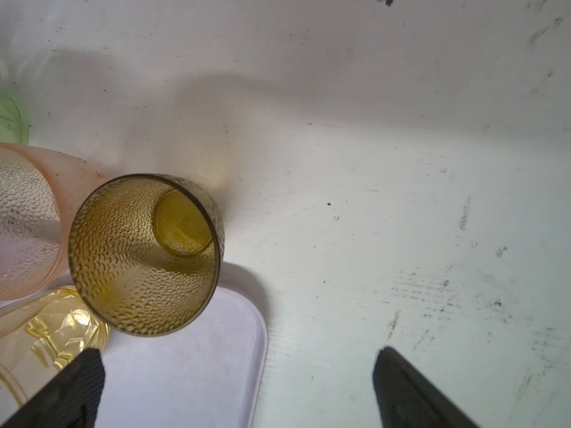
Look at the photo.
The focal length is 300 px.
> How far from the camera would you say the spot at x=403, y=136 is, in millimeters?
210
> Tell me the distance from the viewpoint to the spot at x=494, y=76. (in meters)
0.208
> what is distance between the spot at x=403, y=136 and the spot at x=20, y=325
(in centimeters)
25.1
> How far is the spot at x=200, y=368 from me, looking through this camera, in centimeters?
22.5
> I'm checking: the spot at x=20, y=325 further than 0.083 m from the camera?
yes
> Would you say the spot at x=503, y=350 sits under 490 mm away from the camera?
yes
